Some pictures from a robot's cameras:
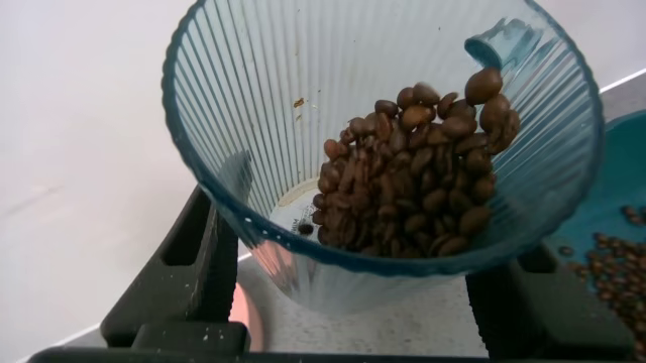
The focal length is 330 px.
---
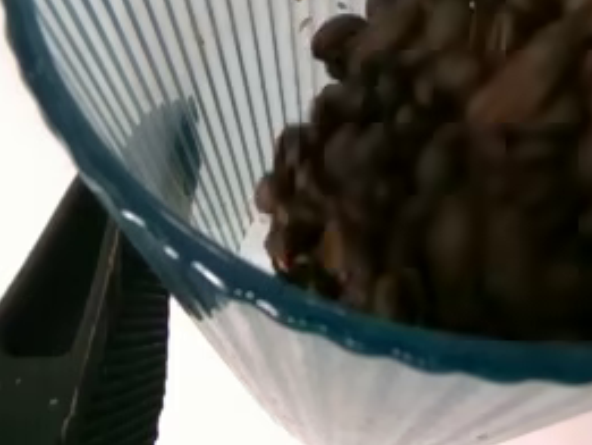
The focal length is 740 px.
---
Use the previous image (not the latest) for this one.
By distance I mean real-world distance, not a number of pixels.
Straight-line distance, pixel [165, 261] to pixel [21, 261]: 0.430 m.
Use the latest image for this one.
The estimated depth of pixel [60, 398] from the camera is 0.078 m.
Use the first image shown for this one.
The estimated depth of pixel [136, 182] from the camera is 0.342 m.
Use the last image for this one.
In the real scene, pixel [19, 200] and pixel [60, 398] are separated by 0.366 m, point to point.
